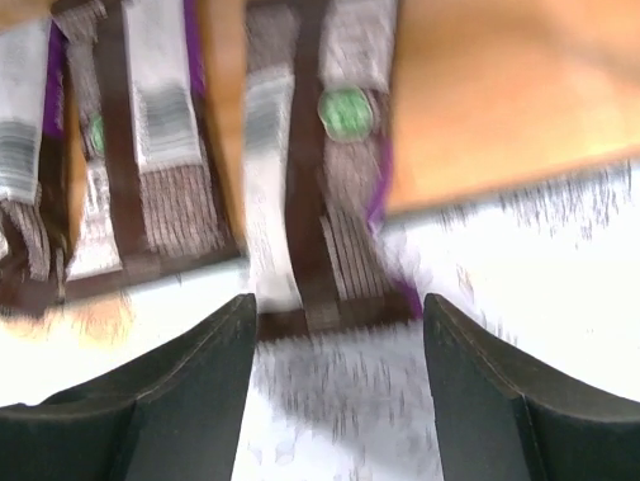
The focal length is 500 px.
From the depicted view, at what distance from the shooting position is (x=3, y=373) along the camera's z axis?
22.0 cm

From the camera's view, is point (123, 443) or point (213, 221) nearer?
point (123, 443)

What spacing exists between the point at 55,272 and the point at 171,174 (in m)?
0.06

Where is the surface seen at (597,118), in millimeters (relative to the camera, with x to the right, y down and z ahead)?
(92, -41, 161)

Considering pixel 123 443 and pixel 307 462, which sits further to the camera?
pixel 307 462

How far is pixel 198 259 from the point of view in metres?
0.18

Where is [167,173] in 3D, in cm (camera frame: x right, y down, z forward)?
(-5.3, -2.3, 17.6)

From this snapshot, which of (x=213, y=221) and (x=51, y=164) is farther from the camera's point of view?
(x=51, y=164)

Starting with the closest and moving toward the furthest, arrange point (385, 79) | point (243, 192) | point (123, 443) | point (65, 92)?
point (123, 443)
point (385, 79)
point (243, 192)
point (65, 92)

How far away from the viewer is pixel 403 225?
0.19 m

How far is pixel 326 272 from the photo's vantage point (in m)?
0.16

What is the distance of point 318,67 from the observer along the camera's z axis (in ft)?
0.56

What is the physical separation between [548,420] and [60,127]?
0.672 ft

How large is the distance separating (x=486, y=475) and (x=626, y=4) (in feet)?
0.54

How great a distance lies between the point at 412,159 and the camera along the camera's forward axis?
17.4 centimetres

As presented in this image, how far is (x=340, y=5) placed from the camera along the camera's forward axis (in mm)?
181

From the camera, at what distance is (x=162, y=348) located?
102mm

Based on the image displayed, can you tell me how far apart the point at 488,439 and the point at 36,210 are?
177mm

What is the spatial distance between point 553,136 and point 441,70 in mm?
45

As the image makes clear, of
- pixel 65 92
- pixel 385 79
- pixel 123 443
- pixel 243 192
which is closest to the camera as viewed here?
pixel 123 443

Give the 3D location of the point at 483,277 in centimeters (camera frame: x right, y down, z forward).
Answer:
(5.9, 1.3, 17.6)

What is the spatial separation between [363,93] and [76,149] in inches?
4.65

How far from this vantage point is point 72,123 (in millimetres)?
202
